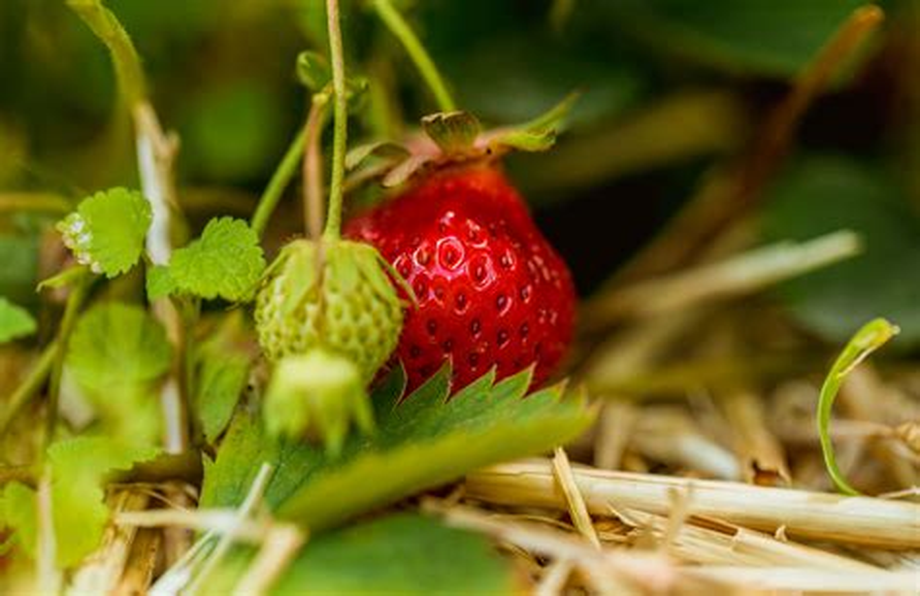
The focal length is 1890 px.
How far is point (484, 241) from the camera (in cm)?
27.0
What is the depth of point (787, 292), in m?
0.346
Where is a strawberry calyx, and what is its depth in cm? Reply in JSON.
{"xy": [451, 144], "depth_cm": 27.7}
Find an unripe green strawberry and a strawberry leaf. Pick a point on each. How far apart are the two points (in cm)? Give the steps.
Unripe green strawberry: pixel (330, 303), depth: about 24.0 cm
Strawberry leaf: pixel (396, 449), depth: about 25.5 cm
Offset across the image: about 2.1 cm
Depth offset = 25.5 - 24.0 = 1.5 cm
Total distance = sqrt(offset across the image^2 + depth offset^2) = sqrt(2.1^2 + 1.5^2) = 2.6 cm
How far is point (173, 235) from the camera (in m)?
0.290
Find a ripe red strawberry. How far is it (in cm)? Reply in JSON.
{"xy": [472, 276], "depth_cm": 26.6}
